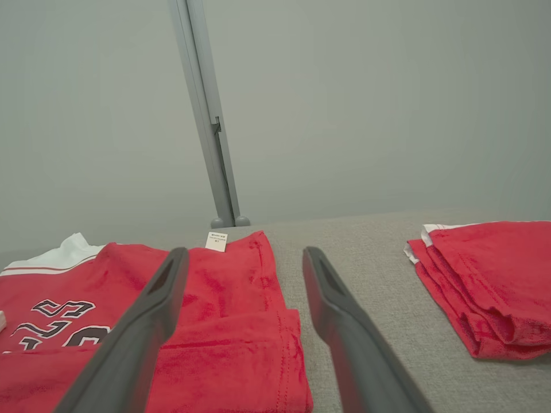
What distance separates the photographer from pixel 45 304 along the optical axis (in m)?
0.270

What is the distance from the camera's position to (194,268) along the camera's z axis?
31.0cm

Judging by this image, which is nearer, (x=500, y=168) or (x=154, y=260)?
(x=154, y=260)

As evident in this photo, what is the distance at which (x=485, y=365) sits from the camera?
0.197 m

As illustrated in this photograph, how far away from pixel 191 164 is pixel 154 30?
11.66 inches

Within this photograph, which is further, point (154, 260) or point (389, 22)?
point (389, 22)

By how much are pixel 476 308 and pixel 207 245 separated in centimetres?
27.1

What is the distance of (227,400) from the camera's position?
166mm

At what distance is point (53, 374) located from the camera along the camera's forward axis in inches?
7.13

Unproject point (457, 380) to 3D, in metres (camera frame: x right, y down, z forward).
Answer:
(0.119, 0.114, 0.188)

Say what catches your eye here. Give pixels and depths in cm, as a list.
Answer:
- garment (217, 299): 26.7 cm

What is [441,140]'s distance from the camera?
2.248 ft

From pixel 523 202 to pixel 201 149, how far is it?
2.570 feet

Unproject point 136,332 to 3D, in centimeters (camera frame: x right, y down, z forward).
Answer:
(-3.4, 3.1, 6.4)

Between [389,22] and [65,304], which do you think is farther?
[389,22]

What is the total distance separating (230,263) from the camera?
1.001 feet

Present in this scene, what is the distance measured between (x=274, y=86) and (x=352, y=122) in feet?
0.621

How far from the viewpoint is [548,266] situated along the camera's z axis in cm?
24.1
